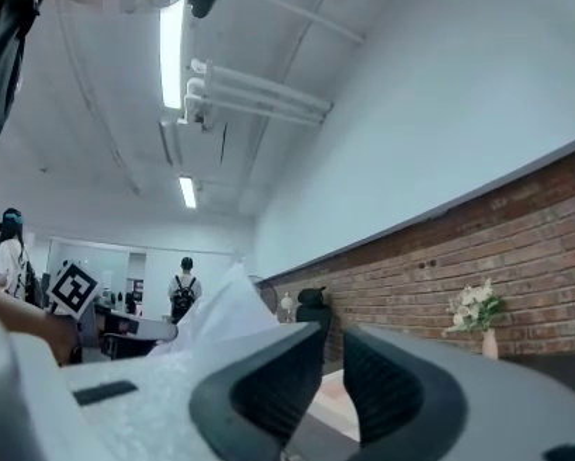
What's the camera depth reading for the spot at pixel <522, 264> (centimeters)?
48.5

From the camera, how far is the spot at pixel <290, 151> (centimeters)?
297.2

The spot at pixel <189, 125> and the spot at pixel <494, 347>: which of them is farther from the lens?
spot at pixel <189, 125>

